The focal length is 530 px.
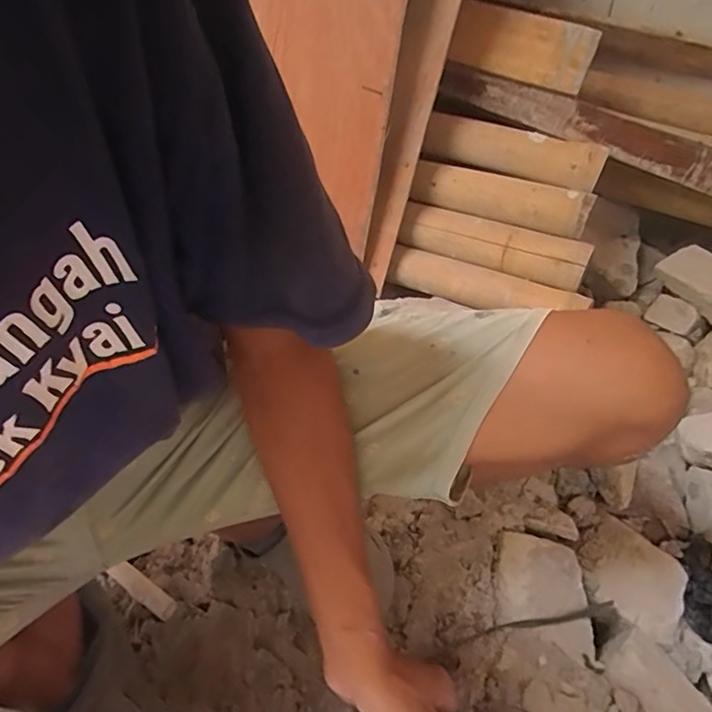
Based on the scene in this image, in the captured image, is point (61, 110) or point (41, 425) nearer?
point (61, 110)

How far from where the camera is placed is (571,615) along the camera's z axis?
0.60 metres

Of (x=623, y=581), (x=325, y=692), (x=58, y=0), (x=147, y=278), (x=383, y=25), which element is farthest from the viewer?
(x=383, y=25)

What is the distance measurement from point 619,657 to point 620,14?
119.7 cm

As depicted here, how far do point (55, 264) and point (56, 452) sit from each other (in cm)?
11.0

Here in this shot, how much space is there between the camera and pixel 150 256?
221 millimetres

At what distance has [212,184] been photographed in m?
0.22

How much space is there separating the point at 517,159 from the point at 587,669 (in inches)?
28.54

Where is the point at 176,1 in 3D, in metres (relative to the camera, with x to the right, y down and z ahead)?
(-0.060, -0.118, 0.176)

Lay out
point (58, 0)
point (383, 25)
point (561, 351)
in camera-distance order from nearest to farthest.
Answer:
point (58, 0), point (561, 351), point (383, 25)

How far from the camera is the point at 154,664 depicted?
1.941 feet

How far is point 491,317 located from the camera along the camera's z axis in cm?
42.7

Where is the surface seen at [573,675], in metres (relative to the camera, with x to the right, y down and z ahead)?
(0.231, 0.340, 0.564)

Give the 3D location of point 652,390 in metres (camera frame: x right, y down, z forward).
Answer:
(0.207, 0.024, 0.371)

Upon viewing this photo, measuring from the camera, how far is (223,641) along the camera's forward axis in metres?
0.60

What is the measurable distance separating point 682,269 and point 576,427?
0.72 m

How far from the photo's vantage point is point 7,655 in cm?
45.8

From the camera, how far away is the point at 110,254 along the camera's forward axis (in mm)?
215

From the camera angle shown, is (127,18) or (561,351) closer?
(127,18)

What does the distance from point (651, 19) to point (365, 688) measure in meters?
1.28

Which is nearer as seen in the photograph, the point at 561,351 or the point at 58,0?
the point at 58,0

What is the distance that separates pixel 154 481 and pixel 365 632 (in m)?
0.21

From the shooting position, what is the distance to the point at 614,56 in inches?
39.95
